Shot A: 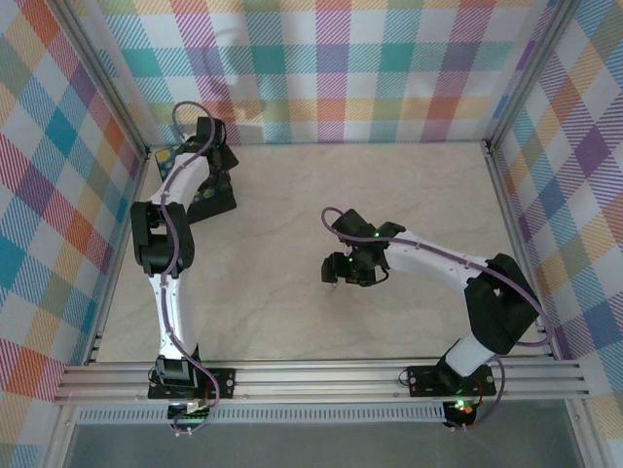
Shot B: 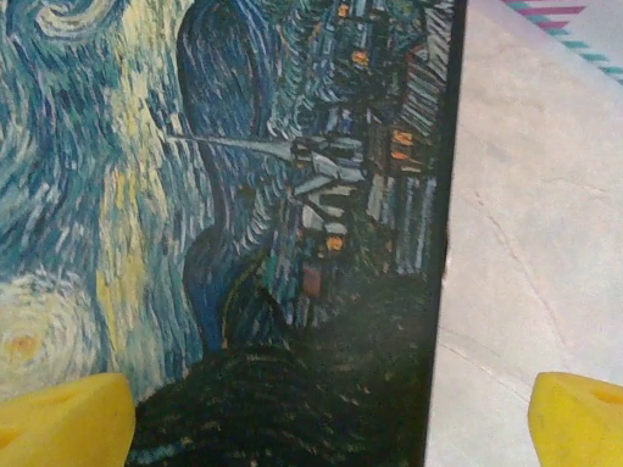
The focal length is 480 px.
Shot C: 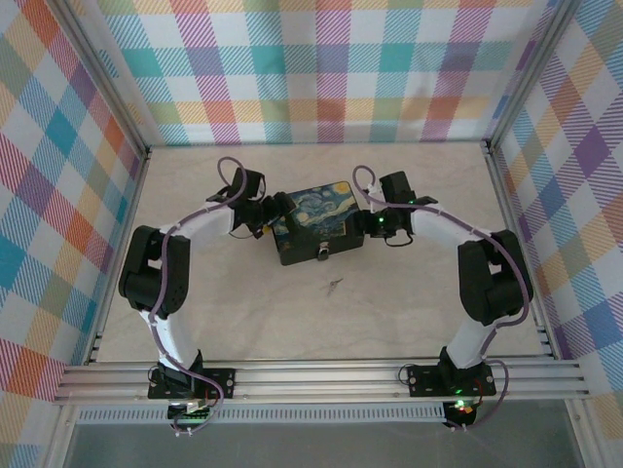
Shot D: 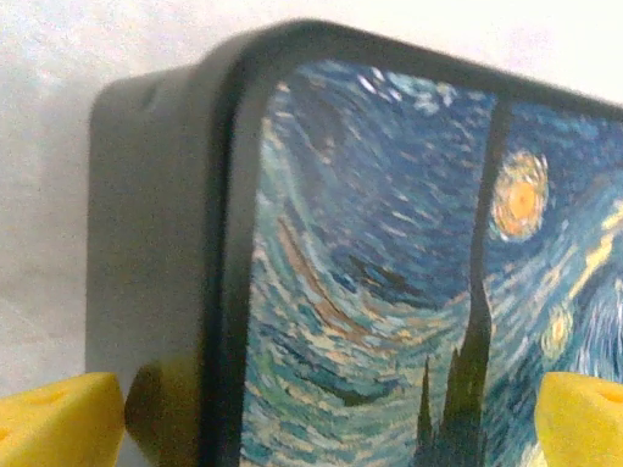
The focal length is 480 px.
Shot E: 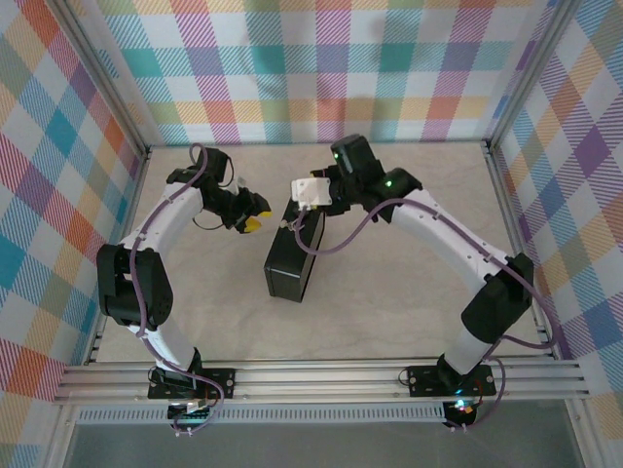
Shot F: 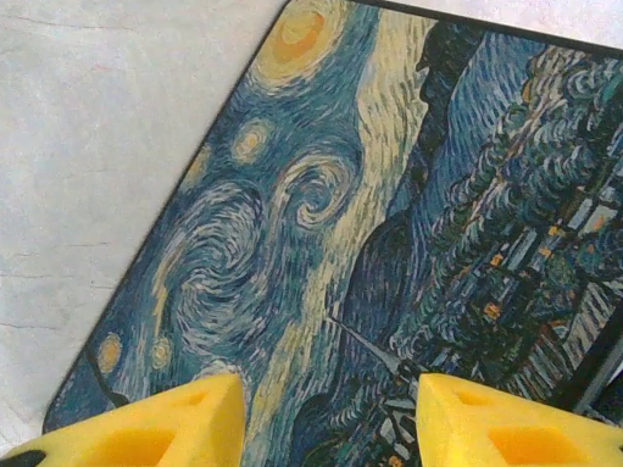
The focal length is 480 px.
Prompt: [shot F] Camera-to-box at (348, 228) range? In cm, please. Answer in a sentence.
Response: In camera coordinates, the box at (348, 228) has a depth of 15.9 centimeters.

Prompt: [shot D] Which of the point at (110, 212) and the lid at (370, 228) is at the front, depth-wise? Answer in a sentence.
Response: Measured from the camera, the closer of the point at (110, 212) and the lid at (370, 228) is the lid at (370, 228).

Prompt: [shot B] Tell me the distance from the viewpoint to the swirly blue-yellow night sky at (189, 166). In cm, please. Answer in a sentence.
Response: The range from the camera to the swirly blue-yellow night sky at (189, 166) is 11.0 centimeters.

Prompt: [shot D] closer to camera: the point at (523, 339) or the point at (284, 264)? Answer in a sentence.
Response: Of the point at (523, 339) and the point at (284, 264), nearest the camera position is the point at (284, 264).

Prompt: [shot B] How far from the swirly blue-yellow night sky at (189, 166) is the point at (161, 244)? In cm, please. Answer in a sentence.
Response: The actual distance between the point at (161, 244) and the swirly blue-yellow night sky at (189, 166) is close to 1.9 centimeters.

